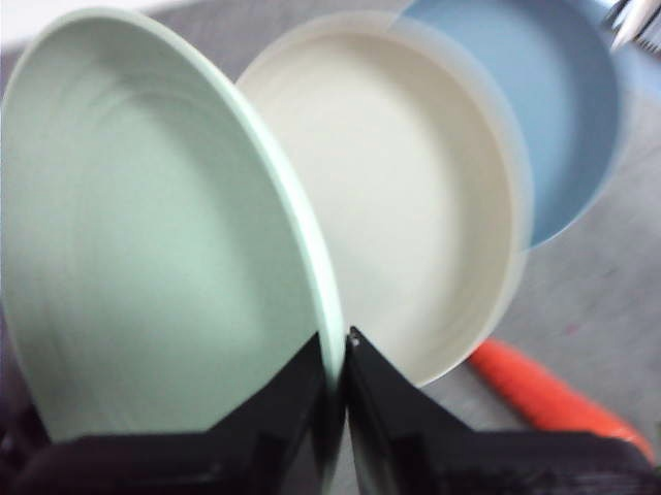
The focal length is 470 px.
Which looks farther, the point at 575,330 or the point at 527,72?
the point at 575,330

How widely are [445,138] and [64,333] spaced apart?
204 millimetres

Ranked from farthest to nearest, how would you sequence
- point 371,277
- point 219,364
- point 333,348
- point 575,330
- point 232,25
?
point 232,25 → point 575,330 → point 371,277 → point 219,364 → point 333,348

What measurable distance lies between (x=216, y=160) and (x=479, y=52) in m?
0.27

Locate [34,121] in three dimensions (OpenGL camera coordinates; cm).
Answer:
(-11.7, 4.9, -18.1)

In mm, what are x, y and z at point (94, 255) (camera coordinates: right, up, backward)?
(-105, -3, -203)

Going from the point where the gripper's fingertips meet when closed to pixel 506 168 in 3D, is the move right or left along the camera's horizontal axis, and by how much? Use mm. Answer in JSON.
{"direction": "right", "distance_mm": 75}

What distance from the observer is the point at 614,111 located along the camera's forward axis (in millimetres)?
301

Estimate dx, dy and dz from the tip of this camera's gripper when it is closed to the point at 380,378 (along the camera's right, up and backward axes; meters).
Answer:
(0.009, -0.001, 0.035)

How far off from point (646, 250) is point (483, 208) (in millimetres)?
332

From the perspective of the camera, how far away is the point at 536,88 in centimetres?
34.0

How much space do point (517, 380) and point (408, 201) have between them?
6.27 inches

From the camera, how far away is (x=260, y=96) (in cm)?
27.0

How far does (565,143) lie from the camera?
33.4cm

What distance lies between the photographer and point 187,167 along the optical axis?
0.535 ft

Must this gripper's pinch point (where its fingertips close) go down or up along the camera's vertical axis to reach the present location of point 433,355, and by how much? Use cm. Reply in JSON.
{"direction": "down", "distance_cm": 3.0}

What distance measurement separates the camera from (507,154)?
8.25 inches

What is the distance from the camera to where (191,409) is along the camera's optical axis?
0.19m

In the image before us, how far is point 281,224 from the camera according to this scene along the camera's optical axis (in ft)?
0.46

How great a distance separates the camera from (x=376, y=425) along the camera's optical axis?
8.2 centimetres

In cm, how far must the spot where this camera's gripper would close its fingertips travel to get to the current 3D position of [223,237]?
5.8

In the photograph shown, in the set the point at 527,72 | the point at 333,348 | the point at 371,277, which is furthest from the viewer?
the point at 527,72

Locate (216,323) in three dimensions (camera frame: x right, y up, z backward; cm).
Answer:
(-4.5, -2.8, -17.3)

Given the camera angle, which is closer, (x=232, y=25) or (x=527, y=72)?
(x=527, y=72)

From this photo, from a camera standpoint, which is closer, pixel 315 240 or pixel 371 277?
pixel 315 240

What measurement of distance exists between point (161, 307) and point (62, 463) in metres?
0.14

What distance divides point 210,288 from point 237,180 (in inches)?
1.76
